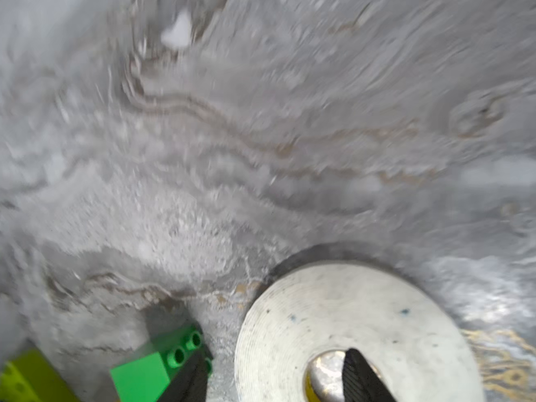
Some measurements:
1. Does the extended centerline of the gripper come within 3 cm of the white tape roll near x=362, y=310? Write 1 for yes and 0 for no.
0
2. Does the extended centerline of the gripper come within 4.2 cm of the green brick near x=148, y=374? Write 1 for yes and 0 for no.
0
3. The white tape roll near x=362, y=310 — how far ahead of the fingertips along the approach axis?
The white tape roll near x=362, y=310 lies ahead of the gripper tips, along the gripper axis, by 1.4 in.
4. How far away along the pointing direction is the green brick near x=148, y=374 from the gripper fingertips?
Only counting the approach direction, the green brick near x=148, y=374 is forward of the fingertip plane by 1.3 in.
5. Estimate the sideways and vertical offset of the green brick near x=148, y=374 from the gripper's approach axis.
To line the gripper up with the green brick near x=148, y=374 in its own frame, it should move 2.7 in to the left and 2.0 in down.
